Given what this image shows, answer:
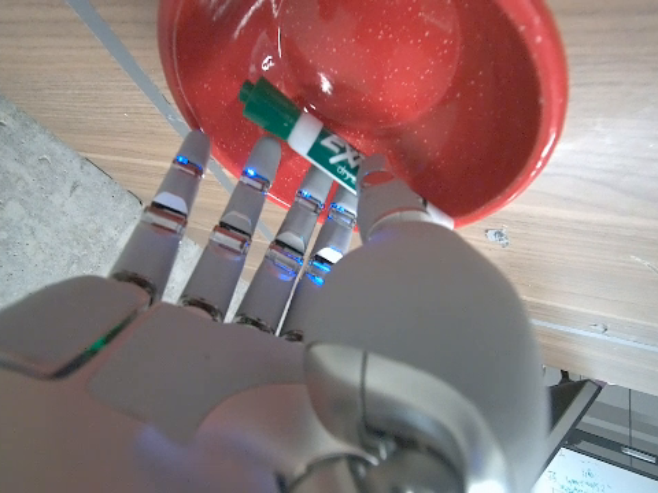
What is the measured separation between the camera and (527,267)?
1.005 feet

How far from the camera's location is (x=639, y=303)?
12.12 inches

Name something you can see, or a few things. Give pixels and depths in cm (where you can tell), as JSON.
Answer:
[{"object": "green cap", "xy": [270, 106]}, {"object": "red bowl", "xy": [472, 82], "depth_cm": 14.7}]

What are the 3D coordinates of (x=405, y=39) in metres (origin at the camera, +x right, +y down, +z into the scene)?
(0.034, -0.088, 0.145)

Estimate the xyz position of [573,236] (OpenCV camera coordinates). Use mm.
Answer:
(182, -7, 246)

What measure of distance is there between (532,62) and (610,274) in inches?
10.53

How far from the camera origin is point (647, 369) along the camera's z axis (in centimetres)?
46.5

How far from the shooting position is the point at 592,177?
7.55 inches

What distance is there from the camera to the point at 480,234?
27.9cm

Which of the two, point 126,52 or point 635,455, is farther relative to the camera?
point 635,455

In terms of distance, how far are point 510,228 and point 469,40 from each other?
6.42 inches

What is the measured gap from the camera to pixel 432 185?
0.587 feet

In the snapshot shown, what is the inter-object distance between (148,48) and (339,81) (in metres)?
0.13

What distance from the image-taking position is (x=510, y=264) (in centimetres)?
31.1

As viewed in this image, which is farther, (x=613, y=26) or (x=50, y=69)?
(x=50, y=69)

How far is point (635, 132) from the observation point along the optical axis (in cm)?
16.1

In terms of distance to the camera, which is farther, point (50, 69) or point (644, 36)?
point (50, 69)

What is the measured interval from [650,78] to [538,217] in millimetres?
109
